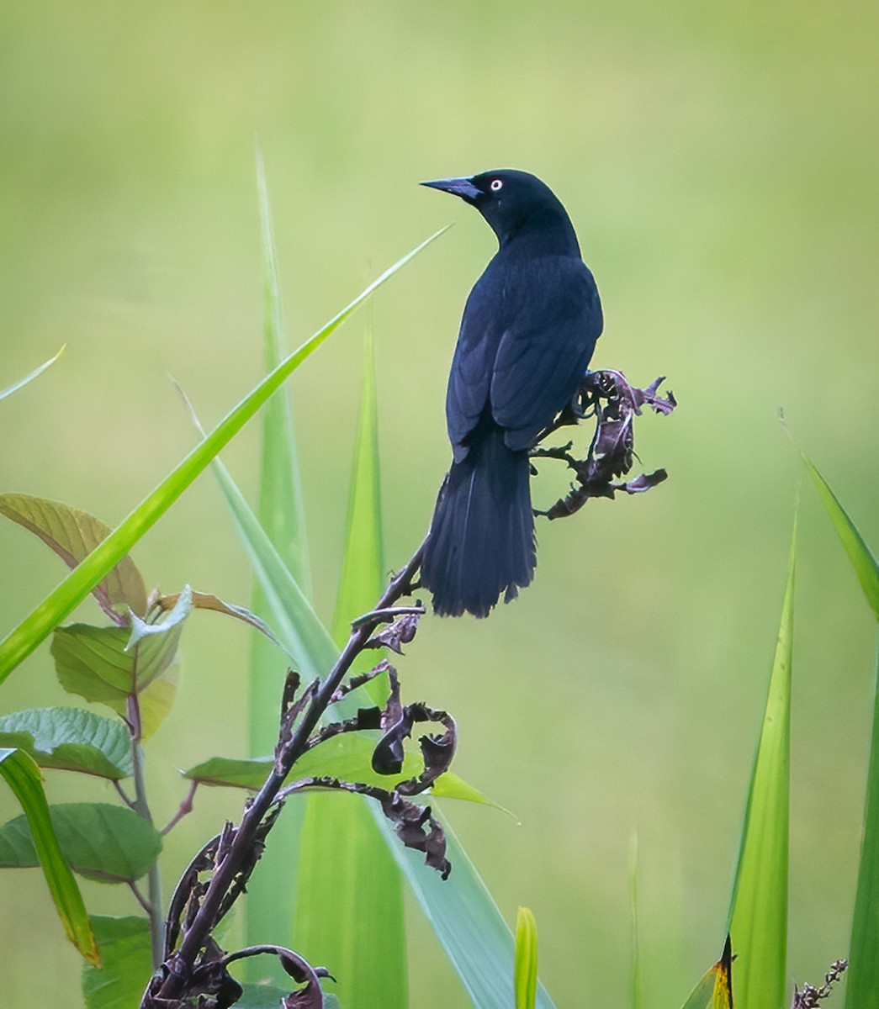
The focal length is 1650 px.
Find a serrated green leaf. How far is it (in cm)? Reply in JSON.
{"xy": [110, 662], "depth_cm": 70.0}
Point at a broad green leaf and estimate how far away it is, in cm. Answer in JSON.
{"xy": [293, 555], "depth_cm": 92.8}
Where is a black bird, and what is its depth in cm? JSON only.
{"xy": [506, 389], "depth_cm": 80.2}
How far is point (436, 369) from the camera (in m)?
0.984
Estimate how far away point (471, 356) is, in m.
0.836
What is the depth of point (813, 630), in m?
0.993
